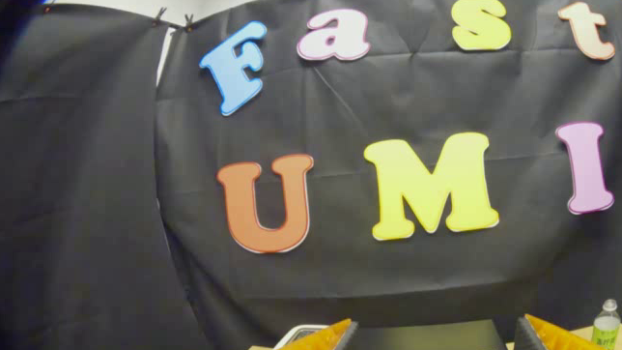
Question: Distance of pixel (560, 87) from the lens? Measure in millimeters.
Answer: ~703 millimeters

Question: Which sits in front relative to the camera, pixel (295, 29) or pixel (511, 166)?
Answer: pixel (511, 166)

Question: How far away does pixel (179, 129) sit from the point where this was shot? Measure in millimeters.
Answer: ~1145 millimeters

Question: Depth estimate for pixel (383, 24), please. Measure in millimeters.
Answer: ~933 millimeters

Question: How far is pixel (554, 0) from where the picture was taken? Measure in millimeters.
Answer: ~735 millimeters

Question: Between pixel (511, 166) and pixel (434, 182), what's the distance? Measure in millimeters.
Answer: ~235 millimeters

